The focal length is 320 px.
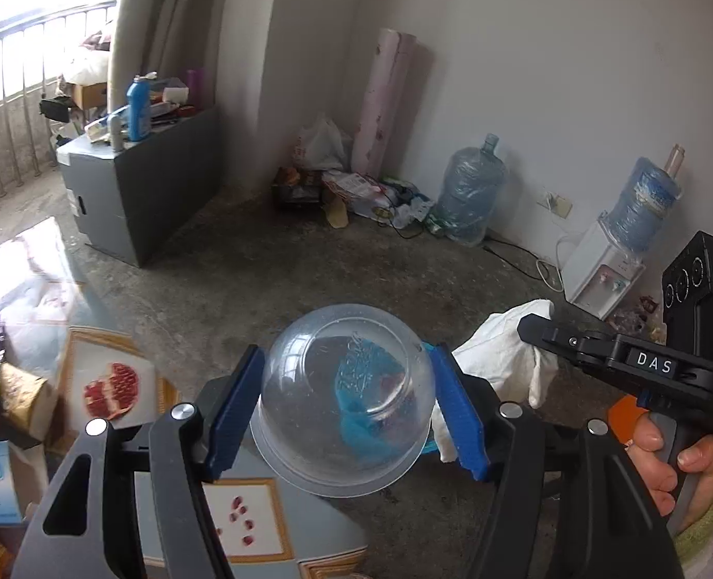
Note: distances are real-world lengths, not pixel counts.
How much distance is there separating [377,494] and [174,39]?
162.2 cm

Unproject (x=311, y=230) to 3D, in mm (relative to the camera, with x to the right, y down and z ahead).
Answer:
(-168, -221, 1173)

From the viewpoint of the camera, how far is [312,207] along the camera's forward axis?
1266 millimetres

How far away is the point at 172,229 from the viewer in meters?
0.990

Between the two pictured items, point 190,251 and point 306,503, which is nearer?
point 306,503

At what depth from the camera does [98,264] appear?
0.826 m

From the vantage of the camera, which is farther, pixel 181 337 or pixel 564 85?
pixel 564 85

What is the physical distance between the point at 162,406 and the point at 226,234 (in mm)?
957

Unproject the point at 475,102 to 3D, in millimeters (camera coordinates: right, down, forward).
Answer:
(543, -827, 1168)

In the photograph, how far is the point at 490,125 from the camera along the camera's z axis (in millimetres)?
1201

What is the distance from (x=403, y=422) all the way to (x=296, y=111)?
54.58 inches

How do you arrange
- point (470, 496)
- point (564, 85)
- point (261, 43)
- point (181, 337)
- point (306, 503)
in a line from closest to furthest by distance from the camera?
point (306, 503) < point (470, 496) < point (181, 337) < point (261, 43) < point (564, 85)

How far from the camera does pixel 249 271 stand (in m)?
0.964

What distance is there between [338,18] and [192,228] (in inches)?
44.47

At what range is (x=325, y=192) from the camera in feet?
4.043

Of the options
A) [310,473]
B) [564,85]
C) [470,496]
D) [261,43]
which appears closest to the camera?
[310,473]

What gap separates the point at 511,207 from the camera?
1374 millimetres

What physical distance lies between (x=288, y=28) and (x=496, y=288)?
129.7 cm

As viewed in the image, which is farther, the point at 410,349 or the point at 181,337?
the point at 181,337

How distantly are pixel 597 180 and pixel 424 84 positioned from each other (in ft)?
3.060

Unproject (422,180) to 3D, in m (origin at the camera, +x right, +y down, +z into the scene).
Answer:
(0.337, -0.550, 1.521)

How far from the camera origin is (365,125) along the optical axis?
1.279 meters

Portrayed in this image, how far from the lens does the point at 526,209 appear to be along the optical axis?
134.1 cm
